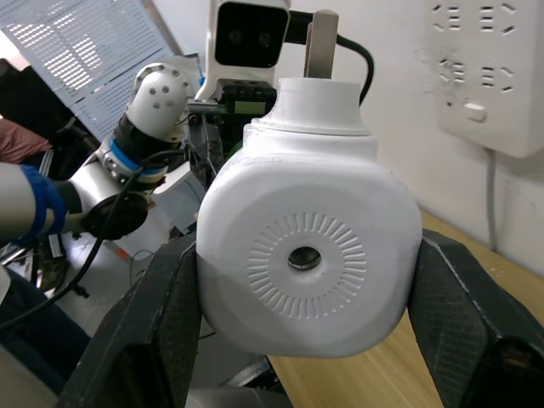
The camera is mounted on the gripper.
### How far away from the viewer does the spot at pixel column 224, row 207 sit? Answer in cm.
8.0 centimeters

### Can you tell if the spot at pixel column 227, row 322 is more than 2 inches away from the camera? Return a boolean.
true

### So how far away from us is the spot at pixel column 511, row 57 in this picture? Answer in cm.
22.8 centimeters

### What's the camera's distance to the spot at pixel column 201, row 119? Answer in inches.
7.9 inches

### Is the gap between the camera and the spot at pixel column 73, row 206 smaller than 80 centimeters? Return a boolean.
true

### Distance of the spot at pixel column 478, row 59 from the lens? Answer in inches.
9.9 inches

